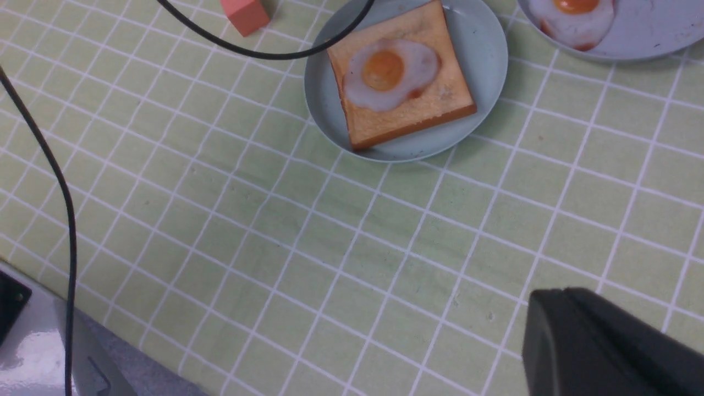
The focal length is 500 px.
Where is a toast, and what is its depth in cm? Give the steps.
Location: (443, 103)
Edges: (339, 95), (455, 56)
Size in pixels = sqrt((455 - 339)^2 + (95 - 56)^2) = 122 px
True size ≈ 11.1 cm
Distance from the camera = focal length * true size / size in pixels = 500 * 11.1 / 122 = 45.5 cm
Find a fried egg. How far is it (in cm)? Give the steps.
Location: (394, 65)
Edges: (344, 94), (434, 51)
Size in pixels = sqrt((434 - 344)^2 + (94 - 51)^2) = 100 px
True size ≈ 8.9 cm
Distance from the camera = focal length * true size / size in pixels = 500 * 8.9 / 100 = 44.5 cm
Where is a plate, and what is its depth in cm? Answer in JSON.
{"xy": [475, 28], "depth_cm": 46.4}
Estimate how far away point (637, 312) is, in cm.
36.3
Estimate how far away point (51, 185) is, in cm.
56.2
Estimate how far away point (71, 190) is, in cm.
55.1
